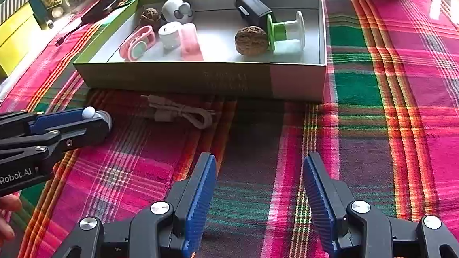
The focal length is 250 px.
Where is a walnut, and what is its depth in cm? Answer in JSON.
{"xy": [251, 40], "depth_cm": 21.1}
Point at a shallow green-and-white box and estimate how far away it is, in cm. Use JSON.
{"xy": [289, 73], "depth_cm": 16.6}
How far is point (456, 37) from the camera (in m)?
0.223
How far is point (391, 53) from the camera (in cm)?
21.0
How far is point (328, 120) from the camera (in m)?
0.170
